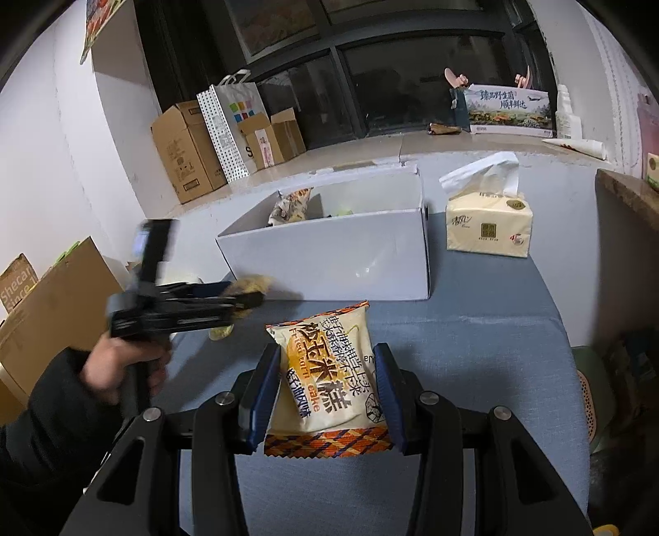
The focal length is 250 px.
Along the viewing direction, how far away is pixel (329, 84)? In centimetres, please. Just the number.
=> 78.7
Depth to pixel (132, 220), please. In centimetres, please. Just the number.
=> 82.4
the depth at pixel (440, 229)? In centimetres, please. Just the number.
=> 41.5
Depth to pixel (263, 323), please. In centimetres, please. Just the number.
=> 34.8
